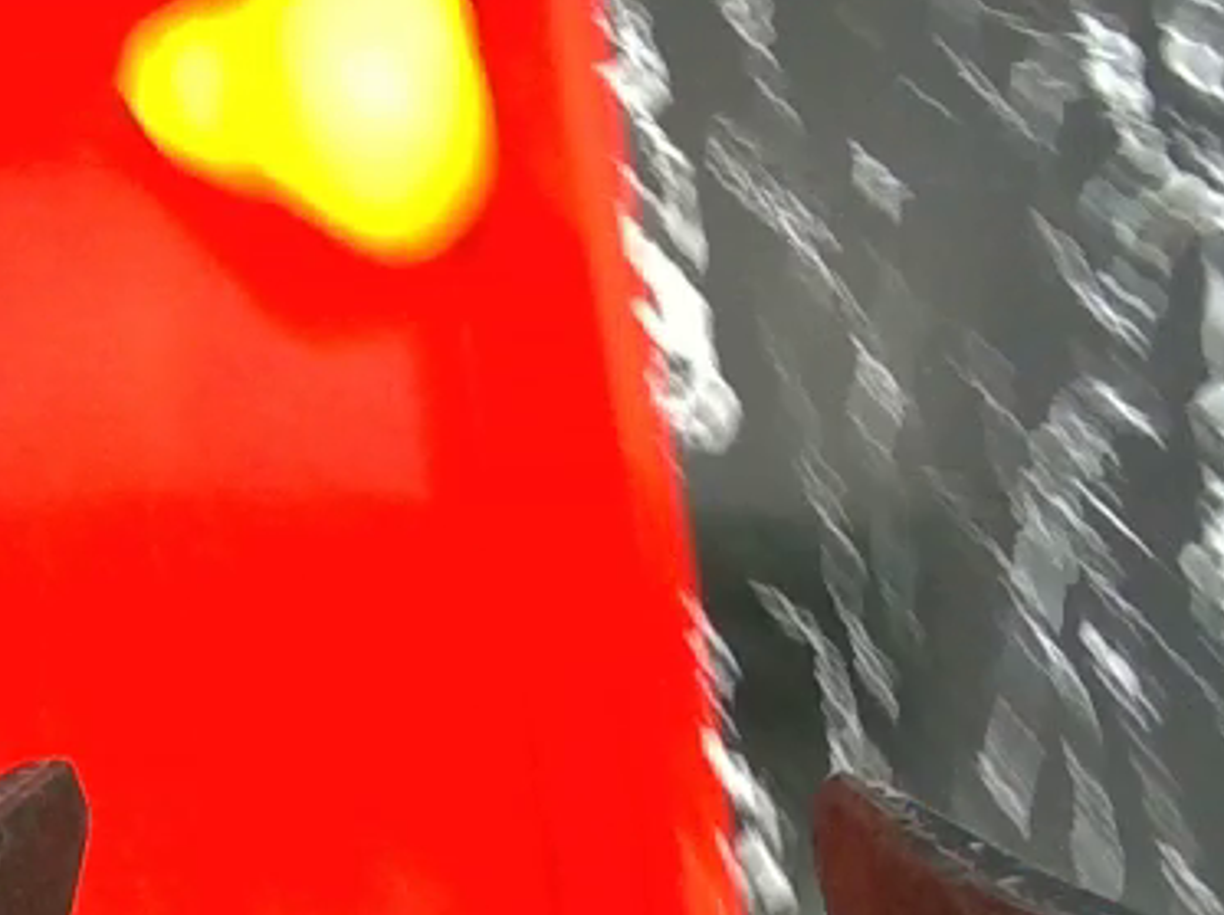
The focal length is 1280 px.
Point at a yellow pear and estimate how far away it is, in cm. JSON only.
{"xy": [316, 80], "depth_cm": 30.1}
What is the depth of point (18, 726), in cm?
31.5
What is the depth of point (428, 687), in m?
0.34
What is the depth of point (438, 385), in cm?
35.1
